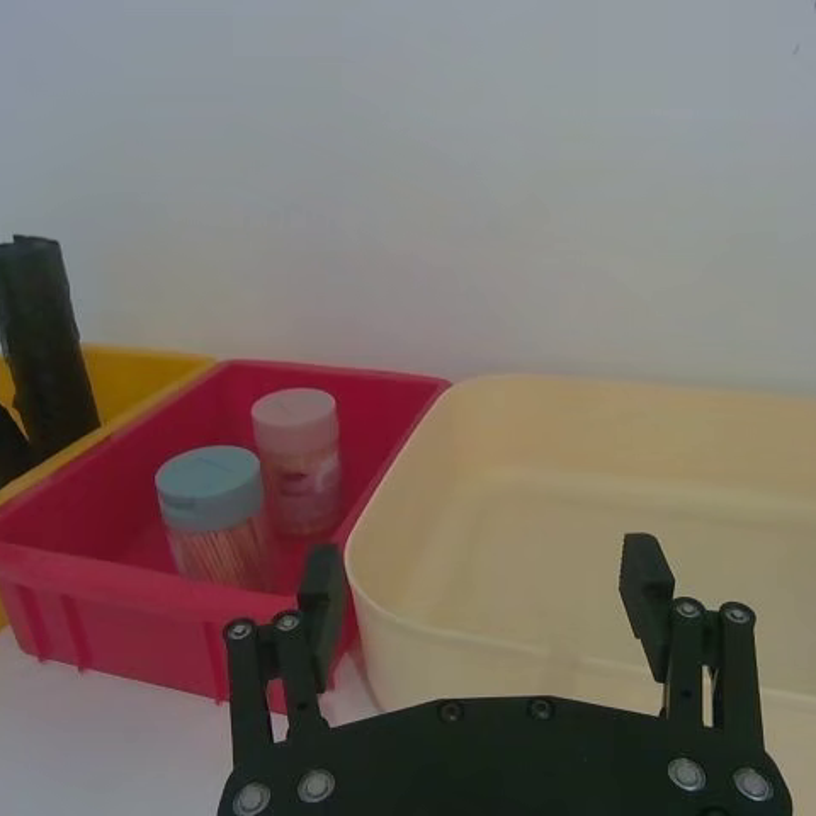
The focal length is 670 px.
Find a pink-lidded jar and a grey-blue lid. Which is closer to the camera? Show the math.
Pink-lidded jar: at (298, 429), depth ≈ 33.5 cm
Grey-blue lid: at (209, 492), depth ≈ 28.7 cm
Comparison: 28.7 < 33.5
Closer: grey-blue lid
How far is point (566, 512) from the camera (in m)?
0.39
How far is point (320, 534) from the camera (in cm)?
36.9
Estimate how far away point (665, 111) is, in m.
0.37
